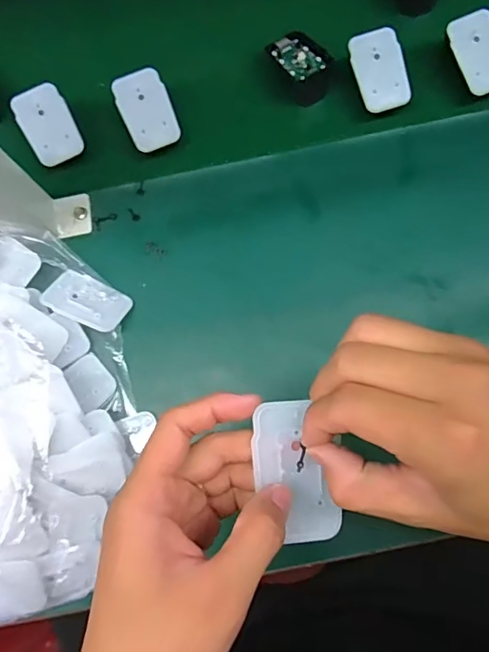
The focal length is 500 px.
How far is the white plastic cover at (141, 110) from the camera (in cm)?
45.1
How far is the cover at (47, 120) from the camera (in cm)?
45.4
